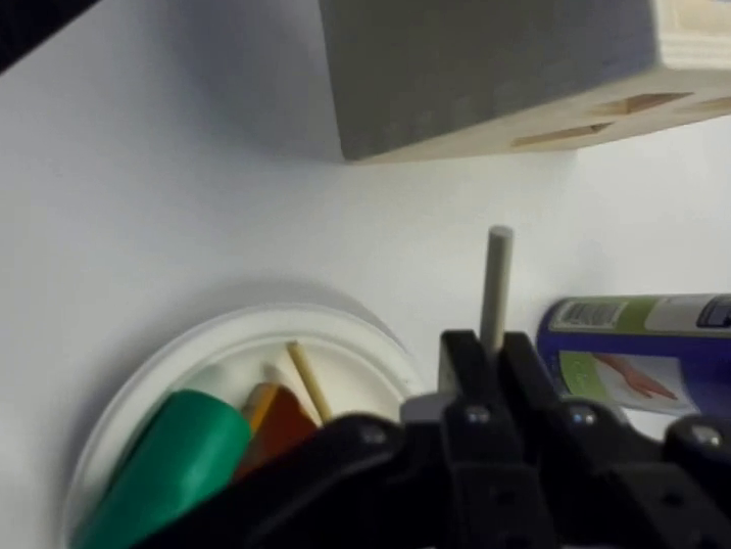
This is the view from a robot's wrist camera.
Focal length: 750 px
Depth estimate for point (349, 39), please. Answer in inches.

Around 11.2in.

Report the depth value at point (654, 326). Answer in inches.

Around 12.0in.

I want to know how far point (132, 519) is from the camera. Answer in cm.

Around 21.3cm.

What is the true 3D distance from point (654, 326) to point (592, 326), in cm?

Around 3.1cm.

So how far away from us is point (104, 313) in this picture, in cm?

Around 24.7cm.

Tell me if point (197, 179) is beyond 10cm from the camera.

Yes.

